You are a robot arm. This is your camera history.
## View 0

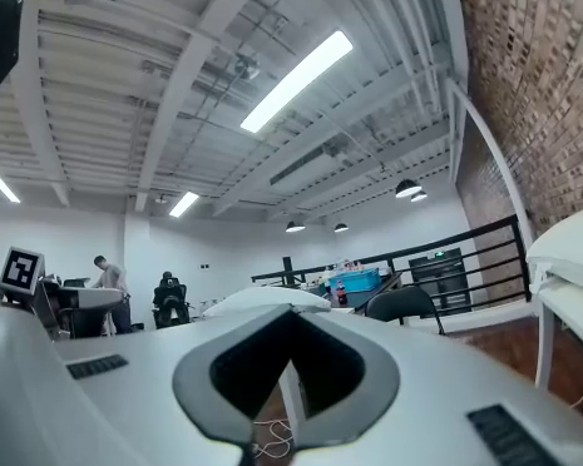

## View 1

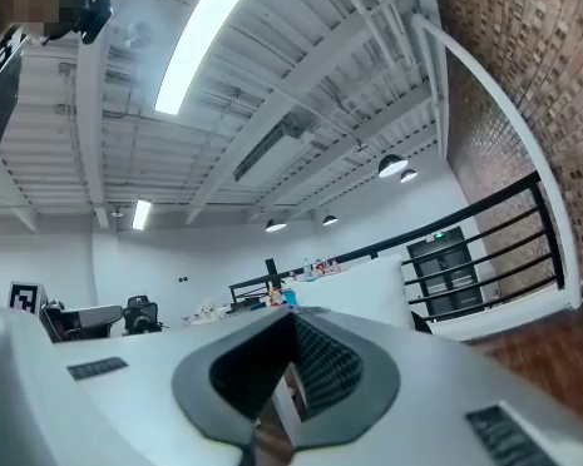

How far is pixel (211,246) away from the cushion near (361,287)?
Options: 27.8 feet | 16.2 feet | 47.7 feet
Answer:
16.2 feet
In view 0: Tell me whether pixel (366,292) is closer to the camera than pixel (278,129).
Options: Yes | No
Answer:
Yes
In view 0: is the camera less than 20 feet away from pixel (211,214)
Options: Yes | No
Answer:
Yes
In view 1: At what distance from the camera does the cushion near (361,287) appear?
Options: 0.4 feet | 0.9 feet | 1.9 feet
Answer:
1.9 feet
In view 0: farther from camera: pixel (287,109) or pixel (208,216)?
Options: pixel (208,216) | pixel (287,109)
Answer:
pixel (208,216)
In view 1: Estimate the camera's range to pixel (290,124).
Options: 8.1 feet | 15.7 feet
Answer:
8.1 feet
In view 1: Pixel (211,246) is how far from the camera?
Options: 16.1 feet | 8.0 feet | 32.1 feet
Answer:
16.1 feet
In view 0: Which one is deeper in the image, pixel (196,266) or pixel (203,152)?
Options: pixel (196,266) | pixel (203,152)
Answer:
pixel (196,266)
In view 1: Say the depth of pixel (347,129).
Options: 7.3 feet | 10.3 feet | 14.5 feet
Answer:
10.3 feet
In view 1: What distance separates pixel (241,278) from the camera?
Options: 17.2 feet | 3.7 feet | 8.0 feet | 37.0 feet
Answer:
17.2 feet
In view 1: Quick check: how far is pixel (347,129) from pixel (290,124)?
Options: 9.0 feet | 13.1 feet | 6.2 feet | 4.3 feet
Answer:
4.3 feet
